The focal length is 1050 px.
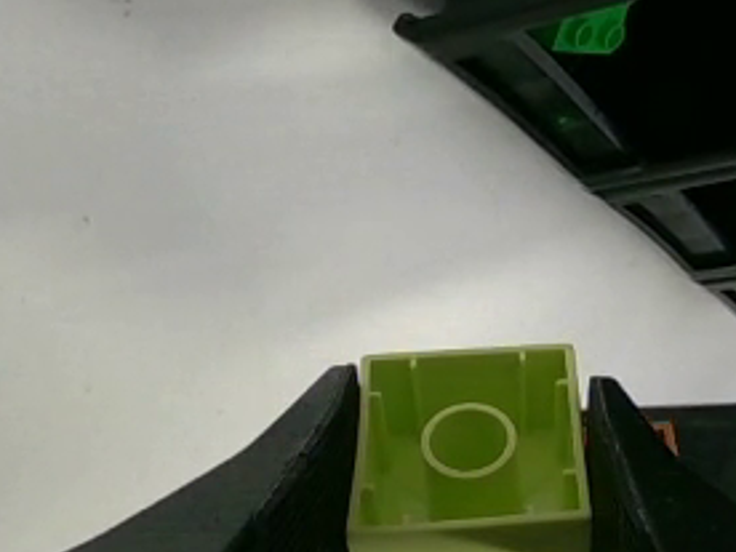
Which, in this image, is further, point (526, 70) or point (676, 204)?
point (676, 204)

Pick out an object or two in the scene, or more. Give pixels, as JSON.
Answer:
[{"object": "green brick", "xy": [590, 30]}]

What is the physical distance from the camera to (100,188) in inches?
10.99

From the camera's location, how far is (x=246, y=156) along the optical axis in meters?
0.303

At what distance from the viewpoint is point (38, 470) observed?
318mm

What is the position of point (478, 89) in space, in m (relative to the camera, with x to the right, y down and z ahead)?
(0.032, -0.054, 0.298)

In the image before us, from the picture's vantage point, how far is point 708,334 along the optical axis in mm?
584

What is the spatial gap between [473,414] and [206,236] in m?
0.181

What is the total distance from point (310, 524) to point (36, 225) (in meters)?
0.186

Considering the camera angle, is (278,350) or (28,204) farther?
(278,350)

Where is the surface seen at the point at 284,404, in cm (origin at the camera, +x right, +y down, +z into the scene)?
(-2.8, 4.5, 37.3)

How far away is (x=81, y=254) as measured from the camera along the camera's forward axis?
287mm

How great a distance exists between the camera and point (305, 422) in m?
0.121

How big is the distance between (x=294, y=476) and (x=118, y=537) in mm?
19

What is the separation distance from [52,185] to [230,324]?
0.083 meters

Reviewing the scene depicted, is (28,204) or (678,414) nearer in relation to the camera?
(678,414)

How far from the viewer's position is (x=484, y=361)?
14.7 cm

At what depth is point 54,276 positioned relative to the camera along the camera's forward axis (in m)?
0.285
